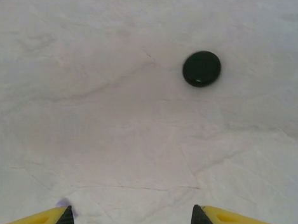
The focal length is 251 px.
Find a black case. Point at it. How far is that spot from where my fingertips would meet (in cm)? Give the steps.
Where the fingertips would meet: pixel (131, 219), depth ≈ 9.3 cm
Black case: pixel (200, 69), depth ≈ 31.9 cm
Forward = object depth - fingertip depth = 31.9 - 9.3 = 22.6 cm
Right of the fingertips ≈ 9.2 cm
Down from the fingertips ≈ -10.6 cm
Distance = √(forward² + right² + down²) = √(22.6² + 9.2² + (-10.6)²) = 26.6 cm
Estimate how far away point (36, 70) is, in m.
0.45
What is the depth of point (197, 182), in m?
0.30
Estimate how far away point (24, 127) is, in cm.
41.6
